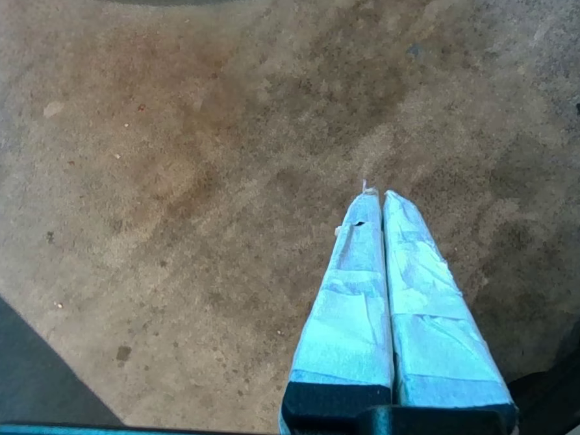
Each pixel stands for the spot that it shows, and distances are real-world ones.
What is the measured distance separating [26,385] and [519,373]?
68.4 centimetres

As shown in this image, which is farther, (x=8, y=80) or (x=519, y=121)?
(x=8, y=80)

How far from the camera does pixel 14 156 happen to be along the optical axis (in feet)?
2.04

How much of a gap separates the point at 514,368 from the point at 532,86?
376 mm

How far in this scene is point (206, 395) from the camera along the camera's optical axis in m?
0.59

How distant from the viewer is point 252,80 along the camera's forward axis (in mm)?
572

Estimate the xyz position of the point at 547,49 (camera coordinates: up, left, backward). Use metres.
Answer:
(0.218, -0.333, -0.515)

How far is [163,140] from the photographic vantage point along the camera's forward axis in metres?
0.59

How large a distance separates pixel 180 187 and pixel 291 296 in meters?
0.21

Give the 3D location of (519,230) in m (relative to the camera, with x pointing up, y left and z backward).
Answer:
(-0.017, -0.303, -0.527)

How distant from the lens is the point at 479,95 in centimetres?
52.9

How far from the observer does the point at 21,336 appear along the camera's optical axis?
0.63 metres

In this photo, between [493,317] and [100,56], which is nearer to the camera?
[493,317]

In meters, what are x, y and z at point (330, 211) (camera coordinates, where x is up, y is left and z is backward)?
(0.007, -0.055, -0.561)

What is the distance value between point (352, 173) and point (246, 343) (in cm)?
27.0

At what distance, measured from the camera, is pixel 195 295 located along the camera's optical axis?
1.938 ft

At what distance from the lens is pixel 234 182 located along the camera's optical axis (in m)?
0.58

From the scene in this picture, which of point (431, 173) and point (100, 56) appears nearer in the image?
point (431, 173)

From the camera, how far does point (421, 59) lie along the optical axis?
0.54 metres

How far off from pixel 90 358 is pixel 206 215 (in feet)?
0.85

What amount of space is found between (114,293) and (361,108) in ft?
1.37
